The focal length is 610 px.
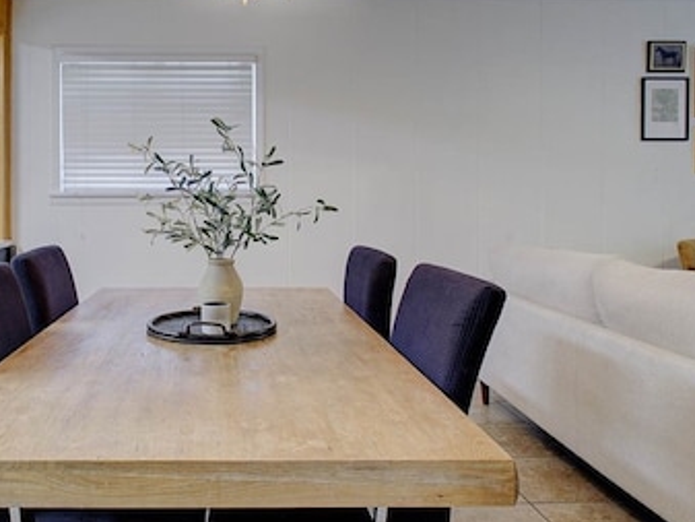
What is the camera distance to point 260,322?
1894mm

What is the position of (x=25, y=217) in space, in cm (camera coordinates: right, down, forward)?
(-198, -26, 341)

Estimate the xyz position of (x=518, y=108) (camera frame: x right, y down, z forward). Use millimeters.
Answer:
(1045, -980, 4060)

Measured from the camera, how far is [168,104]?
3.53m

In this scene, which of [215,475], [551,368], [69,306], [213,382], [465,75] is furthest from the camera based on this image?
[465,75]

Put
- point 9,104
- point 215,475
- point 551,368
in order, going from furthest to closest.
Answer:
1. point 9,104
2. point 551,368
3. point 215,475

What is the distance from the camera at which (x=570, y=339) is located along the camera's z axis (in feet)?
8.59

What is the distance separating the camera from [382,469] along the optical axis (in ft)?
3.21

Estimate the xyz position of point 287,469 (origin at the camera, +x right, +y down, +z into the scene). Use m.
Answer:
(-0.10, 0.32, 0.95)

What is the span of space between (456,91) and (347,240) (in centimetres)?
117

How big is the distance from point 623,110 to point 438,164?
1.25m

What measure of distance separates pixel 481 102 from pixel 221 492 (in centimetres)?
350

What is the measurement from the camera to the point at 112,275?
140 inches

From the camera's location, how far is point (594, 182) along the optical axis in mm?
4216

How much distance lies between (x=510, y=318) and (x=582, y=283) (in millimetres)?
548

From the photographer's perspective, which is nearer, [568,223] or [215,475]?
[215,475]

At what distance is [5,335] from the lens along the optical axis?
4.88 ft

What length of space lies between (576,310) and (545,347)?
0.75ft

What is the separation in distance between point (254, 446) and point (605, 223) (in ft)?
12.3

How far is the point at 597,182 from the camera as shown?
4218 millimetres

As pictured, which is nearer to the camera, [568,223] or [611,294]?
[611,294]

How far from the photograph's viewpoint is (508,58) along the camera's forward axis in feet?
13.2

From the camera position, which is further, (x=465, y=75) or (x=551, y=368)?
(x=465, y=75)
